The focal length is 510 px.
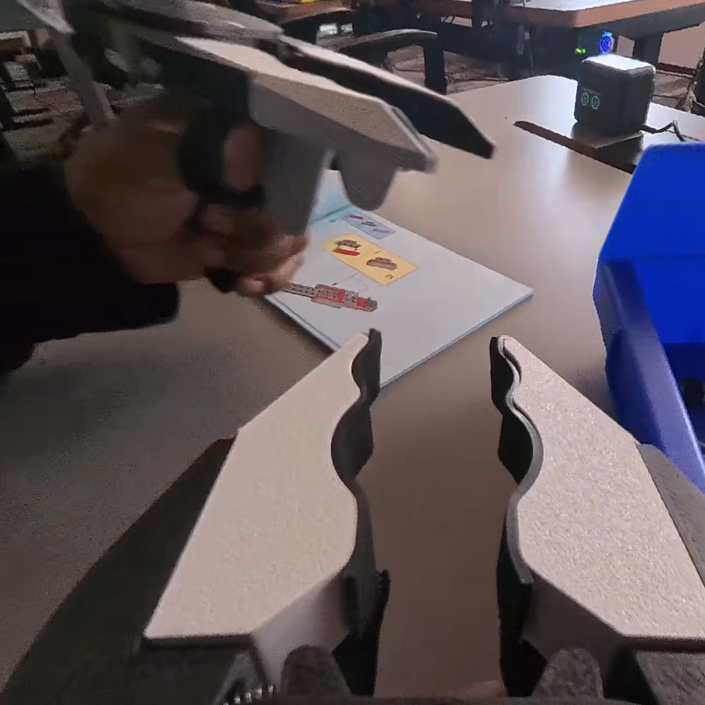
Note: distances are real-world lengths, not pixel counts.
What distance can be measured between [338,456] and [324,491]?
0.038ft

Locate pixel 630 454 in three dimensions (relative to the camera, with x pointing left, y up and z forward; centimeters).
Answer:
(-5.1, -1.9, 8.5)

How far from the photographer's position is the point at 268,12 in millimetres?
2180

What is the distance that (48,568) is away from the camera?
22.4 centimetres

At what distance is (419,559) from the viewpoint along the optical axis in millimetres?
192

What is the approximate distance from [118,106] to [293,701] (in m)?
4.353

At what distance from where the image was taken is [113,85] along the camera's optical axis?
0.273 metres

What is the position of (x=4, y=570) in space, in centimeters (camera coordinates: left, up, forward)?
(13.5, -9.0, 22.8)

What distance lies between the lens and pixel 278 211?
0.727 ft

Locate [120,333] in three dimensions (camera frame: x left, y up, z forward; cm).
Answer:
(13.8, 0.8, 35.4)

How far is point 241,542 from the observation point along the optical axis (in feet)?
0.253

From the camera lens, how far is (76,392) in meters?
0.313

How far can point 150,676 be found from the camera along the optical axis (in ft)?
0.201

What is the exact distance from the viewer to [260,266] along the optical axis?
274 mm
